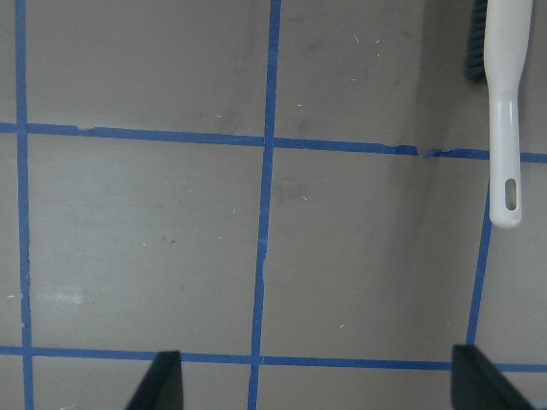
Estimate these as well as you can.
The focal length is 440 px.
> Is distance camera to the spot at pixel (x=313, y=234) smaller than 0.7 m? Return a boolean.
true
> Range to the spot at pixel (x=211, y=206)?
457 mm
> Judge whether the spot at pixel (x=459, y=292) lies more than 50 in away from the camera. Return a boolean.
false
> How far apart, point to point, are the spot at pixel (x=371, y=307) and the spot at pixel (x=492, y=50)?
279 mm
